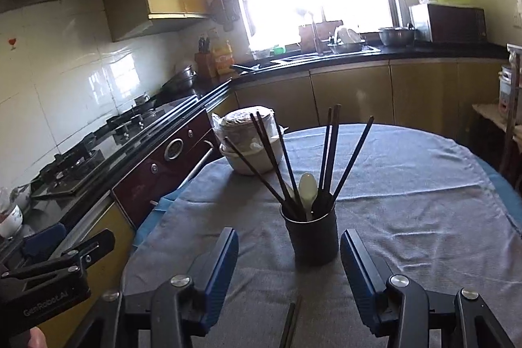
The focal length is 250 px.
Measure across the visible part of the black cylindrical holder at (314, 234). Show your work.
Real size ≈ 7.3 cm
Edges: (289, 236), (337, 233)
Size in pixels = sqrt((337 - 289)^2 + (236 - 233)^2) = 48 px
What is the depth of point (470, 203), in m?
0.391
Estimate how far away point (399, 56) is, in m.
1.102
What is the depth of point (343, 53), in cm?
135.4
